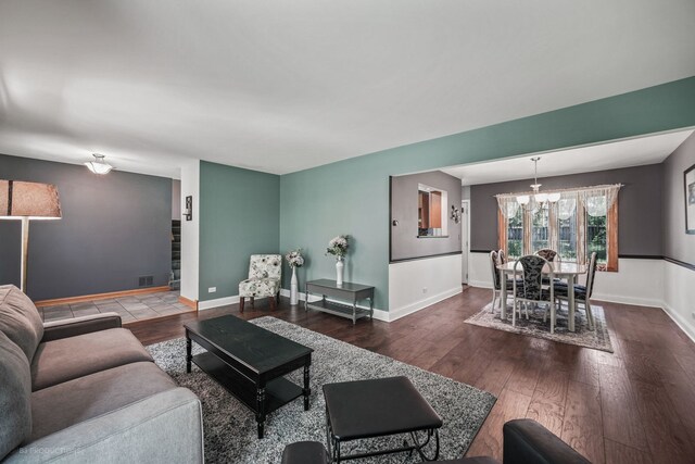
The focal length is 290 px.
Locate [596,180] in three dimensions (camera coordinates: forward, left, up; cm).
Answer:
(561, -484, 99)

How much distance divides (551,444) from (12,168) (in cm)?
725

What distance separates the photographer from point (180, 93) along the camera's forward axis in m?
2.53

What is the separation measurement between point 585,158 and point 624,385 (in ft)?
12.0

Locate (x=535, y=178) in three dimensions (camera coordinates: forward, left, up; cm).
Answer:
(577, -377, 106)

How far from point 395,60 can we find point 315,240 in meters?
3.72

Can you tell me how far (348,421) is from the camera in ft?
4.39

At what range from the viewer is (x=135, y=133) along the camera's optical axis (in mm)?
3486

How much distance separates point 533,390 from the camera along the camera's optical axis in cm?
238

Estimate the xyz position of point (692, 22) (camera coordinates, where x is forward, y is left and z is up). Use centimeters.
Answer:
(166, -198, 120)

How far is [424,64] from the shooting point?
2096 mm

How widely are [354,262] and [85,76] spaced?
146 inches

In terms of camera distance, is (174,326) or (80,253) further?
(80,253)

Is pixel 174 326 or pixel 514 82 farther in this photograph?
pixel 174 326

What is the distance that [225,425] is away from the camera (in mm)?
1924

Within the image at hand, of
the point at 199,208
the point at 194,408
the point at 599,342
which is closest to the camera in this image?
the point at 194,408

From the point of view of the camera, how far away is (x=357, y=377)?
2551 mm

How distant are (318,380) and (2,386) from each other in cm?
193

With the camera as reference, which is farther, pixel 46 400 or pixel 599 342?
pixel 599 342

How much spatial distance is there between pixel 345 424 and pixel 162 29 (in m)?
2.39

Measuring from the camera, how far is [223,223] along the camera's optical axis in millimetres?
5117

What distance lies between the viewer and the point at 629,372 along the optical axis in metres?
2.67

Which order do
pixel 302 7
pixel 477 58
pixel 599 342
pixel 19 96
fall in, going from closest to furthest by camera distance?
pixel 302 7, pixel 477 58, pixel 19 96, pixel 599 342
